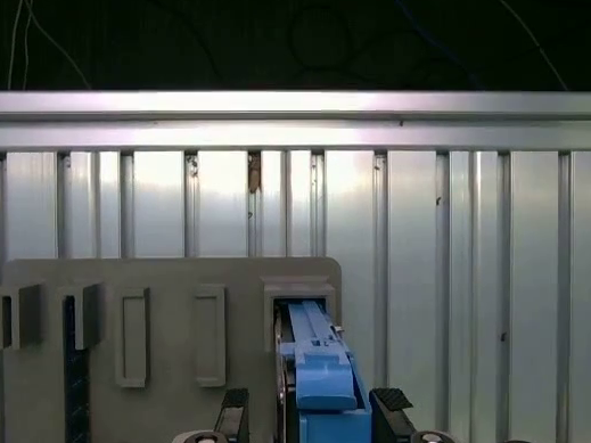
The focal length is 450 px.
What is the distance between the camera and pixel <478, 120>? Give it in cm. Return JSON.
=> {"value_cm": 29.2}
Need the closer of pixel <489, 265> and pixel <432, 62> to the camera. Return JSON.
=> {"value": "pixel <489, 265>"}
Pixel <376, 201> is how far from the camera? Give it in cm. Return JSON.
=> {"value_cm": 29.1}
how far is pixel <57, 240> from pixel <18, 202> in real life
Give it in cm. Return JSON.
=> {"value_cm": 3.4}
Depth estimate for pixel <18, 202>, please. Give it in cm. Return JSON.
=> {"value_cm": 27.6}
